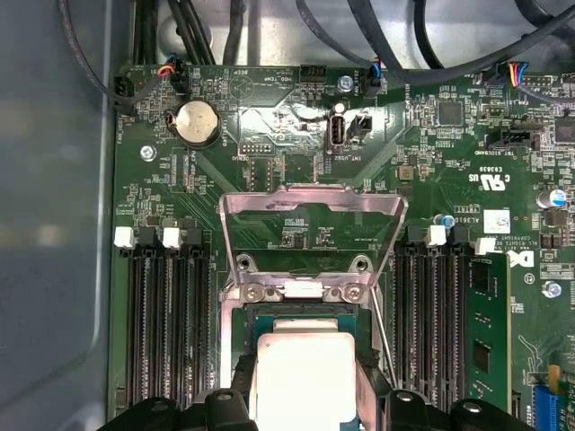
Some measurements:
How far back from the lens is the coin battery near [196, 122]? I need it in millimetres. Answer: Around 166 millimetres.
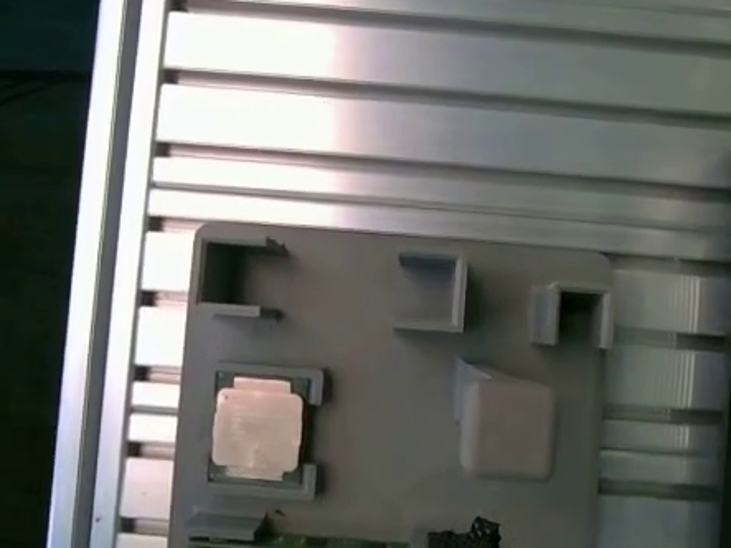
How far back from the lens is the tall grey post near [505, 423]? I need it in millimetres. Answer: Around 192 millimetres.
